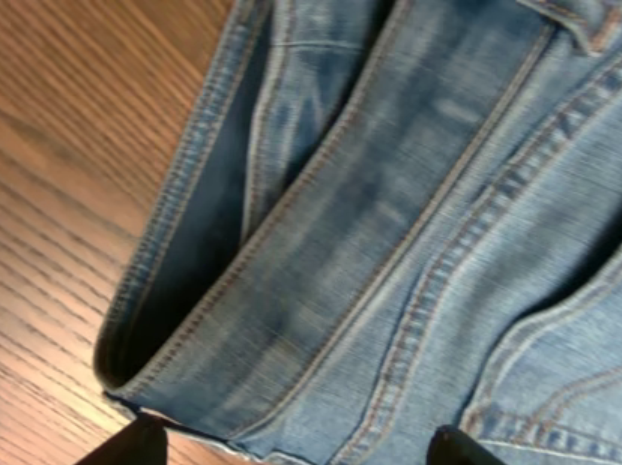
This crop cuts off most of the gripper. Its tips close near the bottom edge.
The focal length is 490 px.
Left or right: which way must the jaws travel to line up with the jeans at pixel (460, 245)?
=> right
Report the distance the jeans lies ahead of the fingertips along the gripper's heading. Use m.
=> 0.079m
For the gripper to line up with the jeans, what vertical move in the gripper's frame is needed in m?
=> 0.009m up
